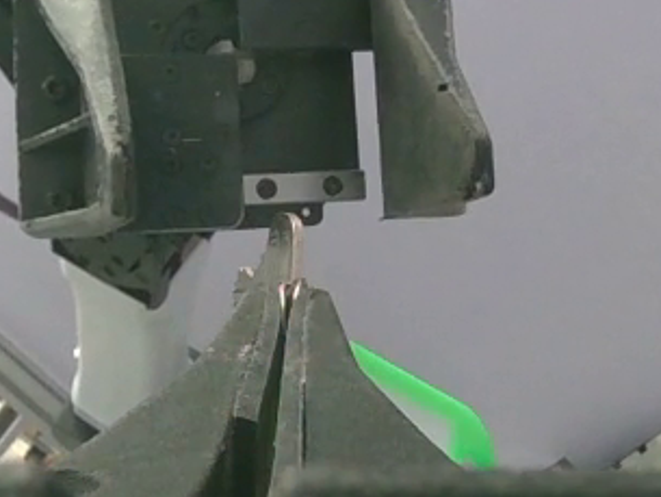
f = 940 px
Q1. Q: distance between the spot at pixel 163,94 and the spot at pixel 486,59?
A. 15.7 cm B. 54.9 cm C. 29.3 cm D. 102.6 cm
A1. B

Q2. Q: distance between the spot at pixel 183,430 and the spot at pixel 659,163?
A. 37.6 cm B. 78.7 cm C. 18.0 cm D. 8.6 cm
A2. B

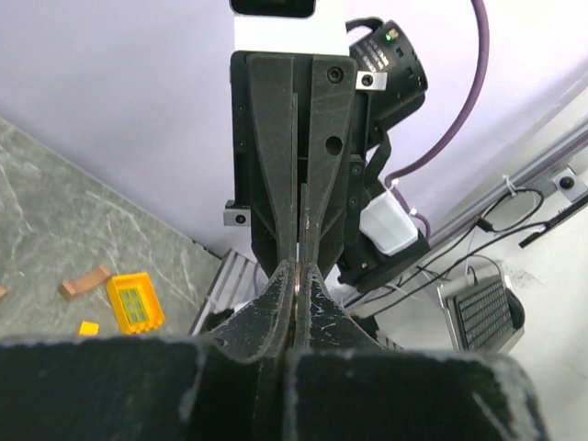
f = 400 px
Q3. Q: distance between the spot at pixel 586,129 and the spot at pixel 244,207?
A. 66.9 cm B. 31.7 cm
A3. A

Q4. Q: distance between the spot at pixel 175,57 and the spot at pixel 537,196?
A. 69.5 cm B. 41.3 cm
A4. A

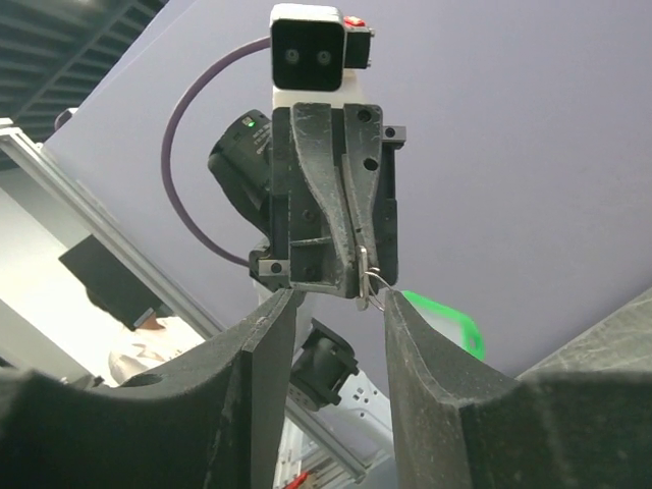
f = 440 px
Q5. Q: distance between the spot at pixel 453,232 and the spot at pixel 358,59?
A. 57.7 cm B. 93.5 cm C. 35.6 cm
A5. A

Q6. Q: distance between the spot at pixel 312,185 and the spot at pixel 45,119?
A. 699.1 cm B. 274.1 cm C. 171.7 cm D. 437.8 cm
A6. D

